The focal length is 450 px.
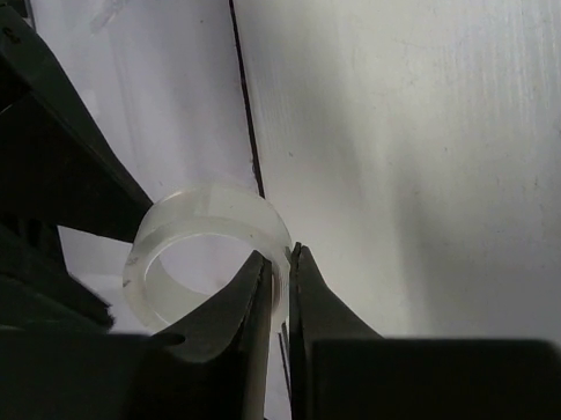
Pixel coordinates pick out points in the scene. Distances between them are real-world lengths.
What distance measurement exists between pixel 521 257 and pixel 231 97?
23.3cm

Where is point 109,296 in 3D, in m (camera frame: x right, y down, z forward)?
(-0.252, 0.128, 0.681)

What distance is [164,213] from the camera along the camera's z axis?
13.2 cm

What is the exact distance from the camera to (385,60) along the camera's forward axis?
24.1 cm

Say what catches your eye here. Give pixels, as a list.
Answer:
- white ring (205, 241)

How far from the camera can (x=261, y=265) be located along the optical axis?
0.12 meters

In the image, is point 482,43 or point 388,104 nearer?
point 482,43

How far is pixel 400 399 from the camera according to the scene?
3.1 centimetres

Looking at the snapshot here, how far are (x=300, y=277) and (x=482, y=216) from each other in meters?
0.14

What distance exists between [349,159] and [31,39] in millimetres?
180

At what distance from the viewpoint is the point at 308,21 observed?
0.28 metres

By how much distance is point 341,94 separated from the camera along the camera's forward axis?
0.882 ft

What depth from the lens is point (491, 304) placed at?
223 millimetres

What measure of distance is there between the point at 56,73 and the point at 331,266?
20.9 cm

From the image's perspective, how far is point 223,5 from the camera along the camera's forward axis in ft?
1.09

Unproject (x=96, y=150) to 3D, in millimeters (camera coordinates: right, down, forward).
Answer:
(-58, -19, 146)

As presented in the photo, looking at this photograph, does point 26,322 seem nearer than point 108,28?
Yes

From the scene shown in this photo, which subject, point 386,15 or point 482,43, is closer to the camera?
point 482,43
